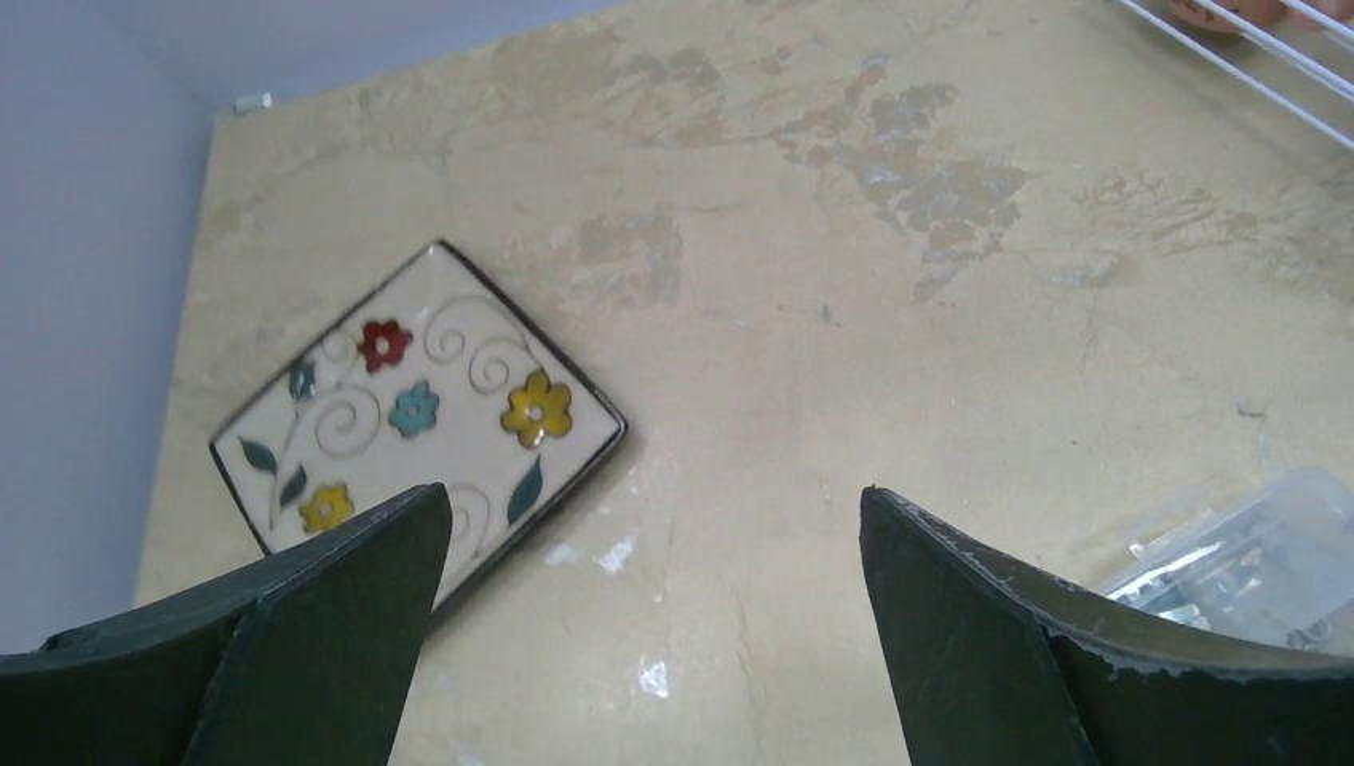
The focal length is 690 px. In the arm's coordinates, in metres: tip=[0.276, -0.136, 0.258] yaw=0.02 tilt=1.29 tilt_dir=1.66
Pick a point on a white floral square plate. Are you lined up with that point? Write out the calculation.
White floral square plate: at (420, 414)
Where the gripper would land, going straight down: (767, 626)
Error right in the picture ≈ -0.214 m
Error up in the picture ≈ 0.130 m
Picture right, in the arm's axes = (cos(yaw), sin(yaw)) = (cos(0.02), sin(0.02)) = (1.000, 0.020)
Picture up, in the arm's axes = (-sin(yaw), cos(yaw)) = (-0.020, 1.000)
Move = error right × picture right + error up × picture up = -0.214 × (1.000, 0.020) + 0.130 × (-0.020, 1.000) = (-0.217, 0.126) m
Target = tip + move = (0.276, -0.136) + (-0.217, 0.126) = (0.059, -0.010) m
Distance to move = √((-0.217)² + 0.126²) = 0.251 m
Lined up (within 0.02 m)? 0.251 ≥ 0.02, so no
